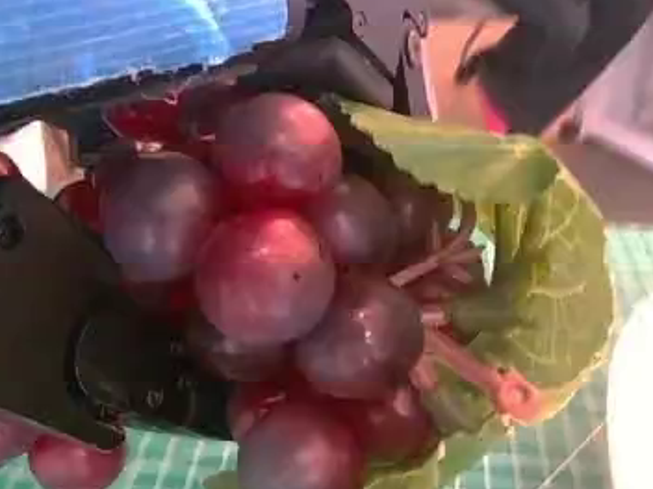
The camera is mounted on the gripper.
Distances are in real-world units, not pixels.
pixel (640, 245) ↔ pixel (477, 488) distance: 18 cm
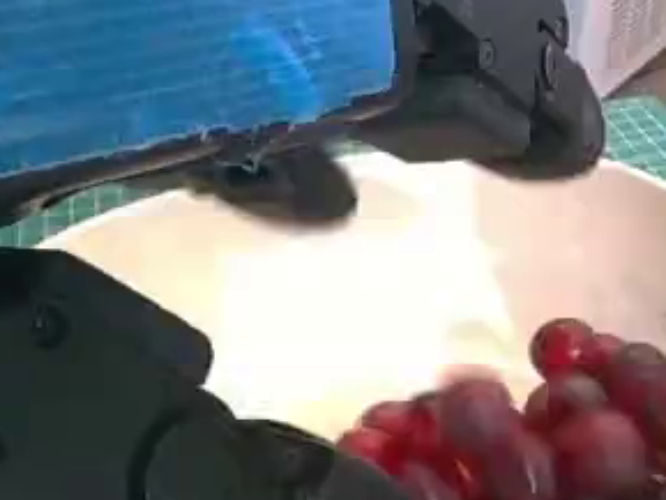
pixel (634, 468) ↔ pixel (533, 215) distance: 11 cm
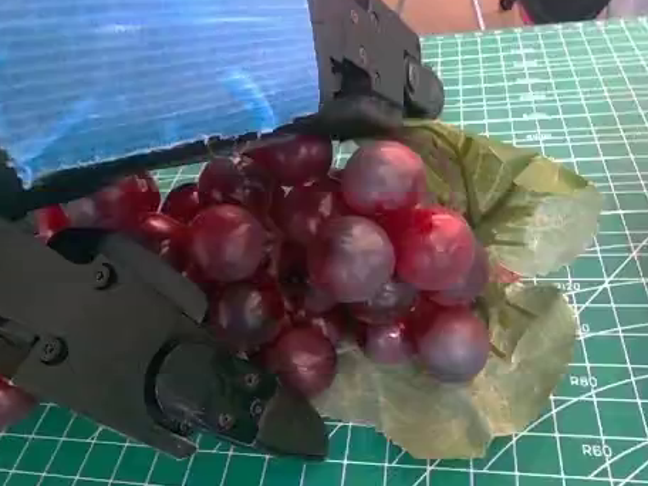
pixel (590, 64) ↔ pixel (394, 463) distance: 21 cm
